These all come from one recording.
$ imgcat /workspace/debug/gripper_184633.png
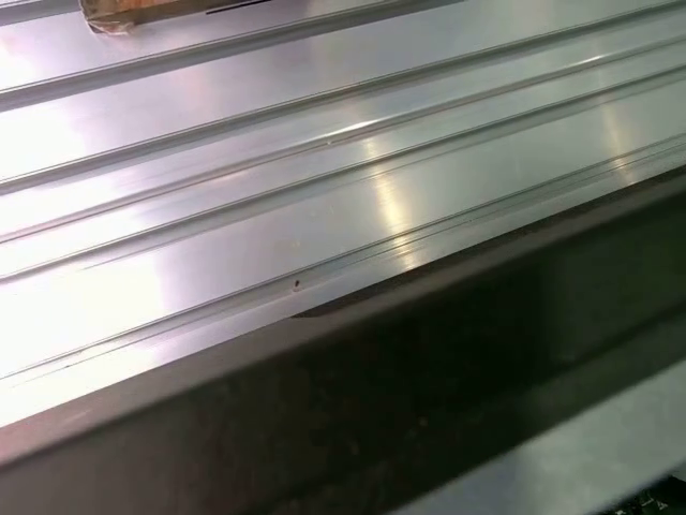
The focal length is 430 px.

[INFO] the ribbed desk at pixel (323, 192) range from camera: 0.218 metres
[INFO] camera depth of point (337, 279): 0.221 metres
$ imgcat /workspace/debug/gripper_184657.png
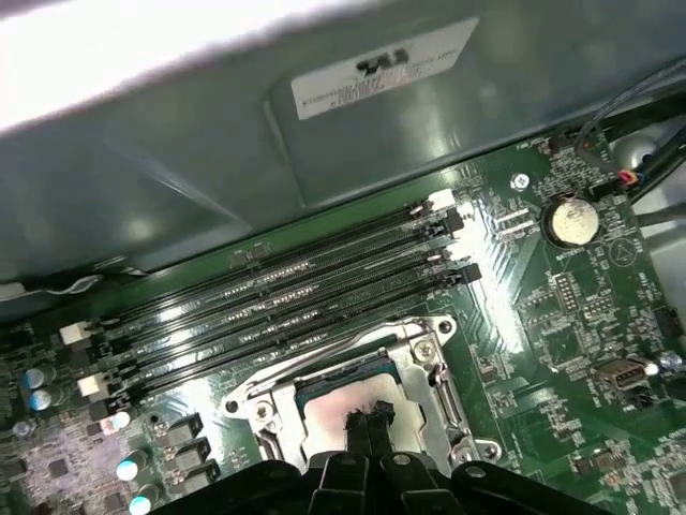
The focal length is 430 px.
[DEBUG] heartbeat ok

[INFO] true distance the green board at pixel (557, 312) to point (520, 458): 0.064 metres
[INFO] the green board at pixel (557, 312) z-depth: 0.183 metres
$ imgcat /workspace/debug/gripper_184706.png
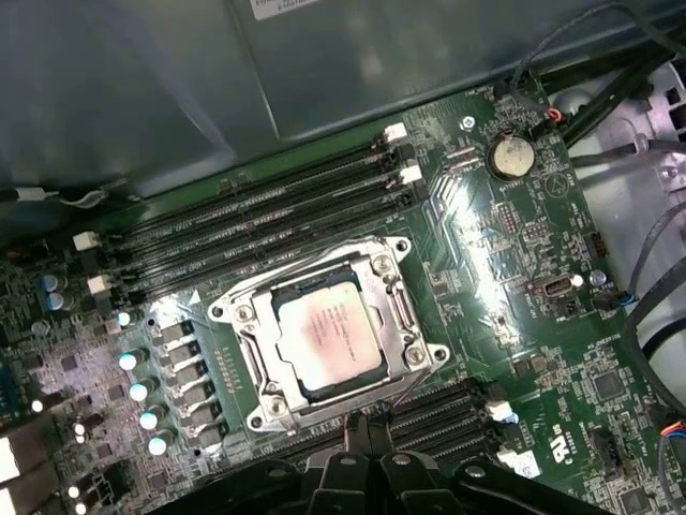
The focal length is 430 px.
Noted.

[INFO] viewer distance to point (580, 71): 0.232 metres
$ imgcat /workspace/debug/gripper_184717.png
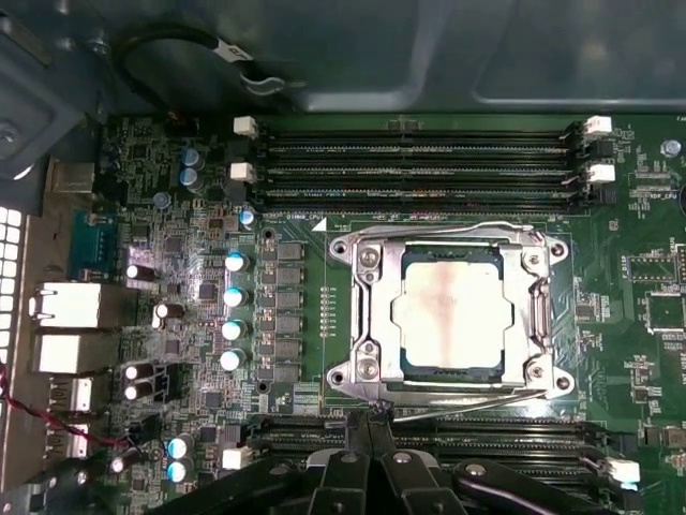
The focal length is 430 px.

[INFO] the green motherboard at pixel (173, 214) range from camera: 0.195 metres
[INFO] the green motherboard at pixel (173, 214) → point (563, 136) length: 0.179 metres
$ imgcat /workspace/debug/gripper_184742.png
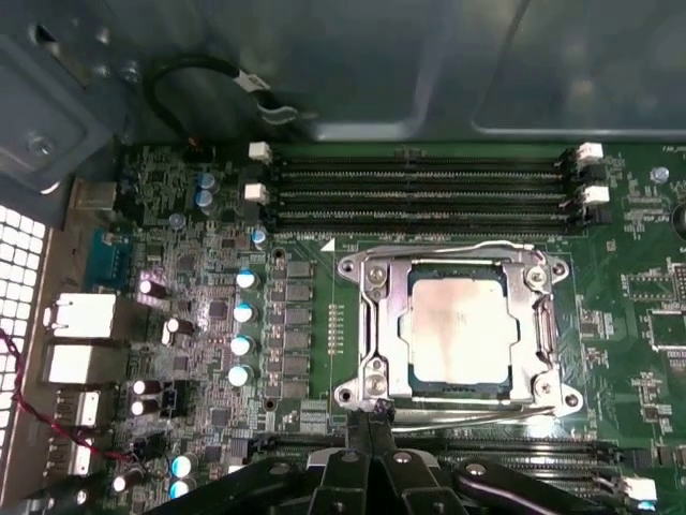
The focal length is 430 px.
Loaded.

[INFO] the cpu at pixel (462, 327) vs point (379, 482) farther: The cpu at pixel (462, 327)
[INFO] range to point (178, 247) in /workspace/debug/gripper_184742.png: 0.201 metres
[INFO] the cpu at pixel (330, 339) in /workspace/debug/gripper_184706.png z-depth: 0.200 metres
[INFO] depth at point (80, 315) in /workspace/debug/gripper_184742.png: 0.164 metres
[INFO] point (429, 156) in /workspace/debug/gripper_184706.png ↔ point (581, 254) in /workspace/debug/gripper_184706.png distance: 0.092 metres
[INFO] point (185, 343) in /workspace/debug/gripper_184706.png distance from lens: 0.202 metres
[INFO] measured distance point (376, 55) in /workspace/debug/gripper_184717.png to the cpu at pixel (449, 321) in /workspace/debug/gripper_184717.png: 0.109 metres
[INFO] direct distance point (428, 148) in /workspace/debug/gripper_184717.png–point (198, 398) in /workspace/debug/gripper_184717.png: 0.150 metres
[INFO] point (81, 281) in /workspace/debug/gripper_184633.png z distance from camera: 0.195 metres
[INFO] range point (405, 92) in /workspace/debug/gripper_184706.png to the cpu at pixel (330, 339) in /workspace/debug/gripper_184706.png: 0.120 metres
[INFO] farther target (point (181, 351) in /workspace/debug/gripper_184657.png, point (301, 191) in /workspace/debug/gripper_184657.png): Point (181, 351) in /workspace/debug/gripper_184657.png
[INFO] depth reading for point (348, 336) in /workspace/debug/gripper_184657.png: 0.177 metres
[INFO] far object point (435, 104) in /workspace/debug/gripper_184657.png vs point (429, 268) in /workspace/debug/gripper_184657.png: Point (429, 268) in /workspace/debug/gripper_184657.png
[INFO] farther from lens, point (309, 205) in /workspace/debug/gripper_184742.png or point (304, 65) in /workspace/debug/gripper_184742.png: Point (309, 205) in /workspace/debug/gripper_184742.png
